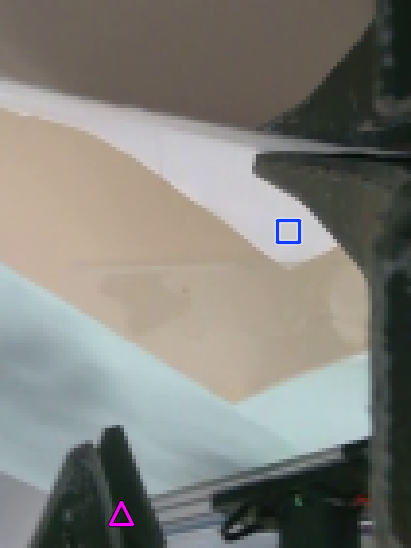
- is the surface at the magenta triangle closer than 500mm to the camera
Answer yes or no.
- yes
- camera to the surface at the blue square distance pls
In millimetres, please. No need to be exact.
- 300mm.
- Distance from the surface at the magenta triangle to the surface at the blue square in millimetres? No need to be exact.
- Close to 214mm.
